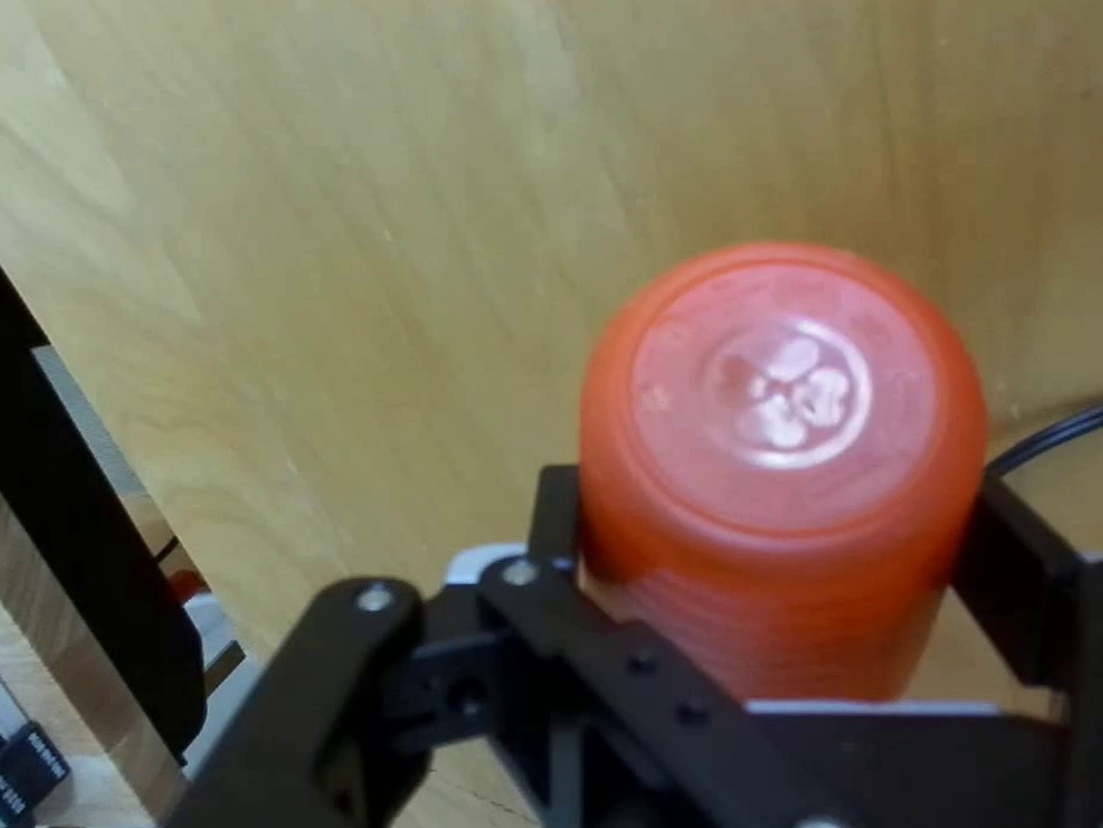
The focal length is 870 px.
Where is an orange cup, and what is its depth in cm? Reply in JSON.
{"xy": [784, 415], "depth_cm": 14.0}
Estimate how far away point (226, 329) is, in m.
0.264
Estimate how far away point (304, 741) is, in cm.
8.7
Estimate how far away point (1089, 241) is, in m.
0.189
